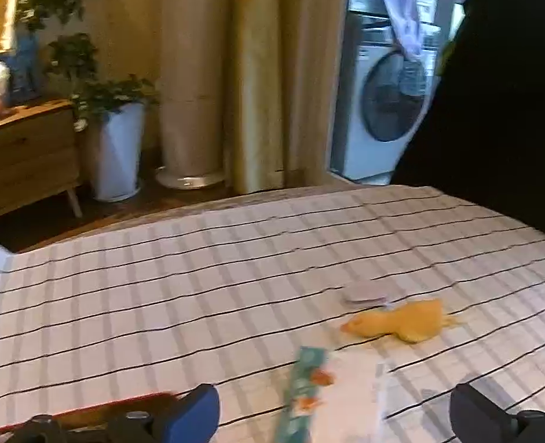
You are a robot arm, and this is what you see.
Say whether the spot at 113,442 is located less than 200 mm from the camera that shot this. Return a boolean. true
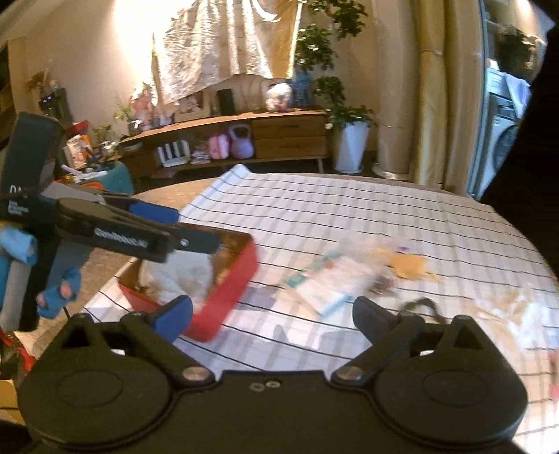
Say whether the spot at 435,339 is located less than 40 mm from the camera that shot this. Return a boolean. false
